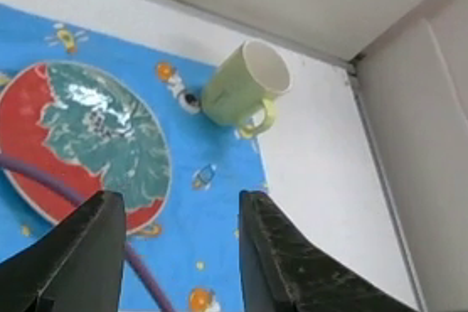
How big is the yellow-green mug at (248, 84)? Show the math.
Actual size ≈ 11.5 cm
Edges: (230, 125), (266, 45)
Size in the image = sqrt((266 - 230)^2 + (125 - 45)^2) = 88 px
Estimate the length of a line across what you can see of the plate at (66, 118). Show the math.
Actual size ≈ 21.2 cm
Edges: (8, 84), (169, 185)
Size in the image = sqrt((169 - 8)^2 + (185 - 84)^2) = 190 px
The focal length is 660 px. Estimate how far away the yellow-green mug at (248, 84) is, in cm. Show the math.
Distance = focal length * actual size / size in the image = 660 * 11.5 / 88 = 86.2 cm
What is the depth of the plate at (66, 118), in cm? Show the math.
Distance = focal length * actual size / size in the image = 660 * 21.2 / 190 = 73.6 cm
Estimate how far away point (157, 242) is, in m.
0.74
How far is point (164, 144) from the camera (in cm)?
79.0
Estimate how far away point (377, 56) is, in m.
1.21
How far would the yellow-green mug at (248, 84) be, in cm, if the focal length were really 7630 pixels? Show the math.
Distance = focal length * actual size / size in the image = 7630 * 11.5 / 88 = 997.1 cm
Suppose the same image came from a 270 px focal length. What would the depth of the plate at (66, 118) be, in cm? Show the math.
Distance = focal length * actual size / size in the image = 270 * 21.2 / 190 = 30.1 cm
